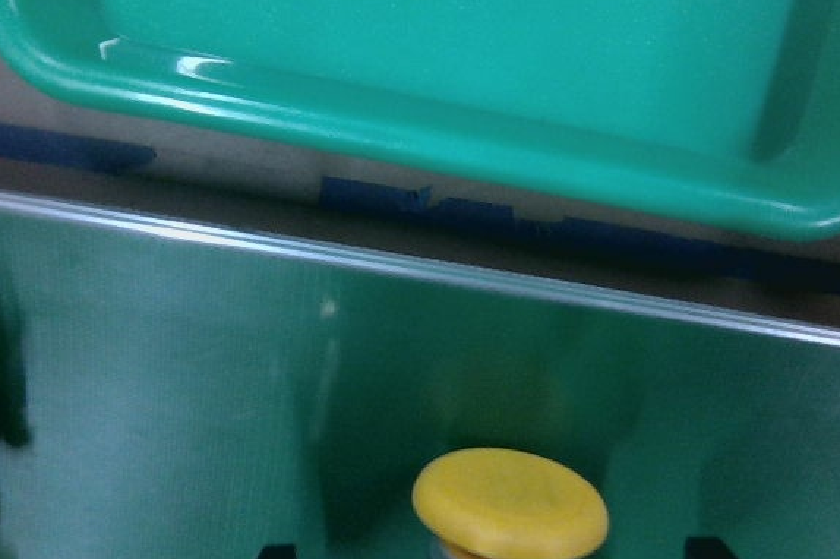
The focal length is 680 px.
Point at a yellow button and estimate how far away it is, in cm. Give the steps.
Location: (515, 508)
Edge pixels: (415, 480), (607, 535)
Span in pixels = √((607 − 415)² + (535 − 480)²) = 200 px
Actual span ≈ 4.1 cm
Distance from the camera = focal length × actual span ÷ span in pixels = 680 × 4.1 ÷ 200 = 13.9 cm
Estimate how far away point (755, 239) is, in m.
0.212
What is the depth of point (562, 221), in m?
0.210
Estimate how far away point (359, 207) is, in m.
0.208
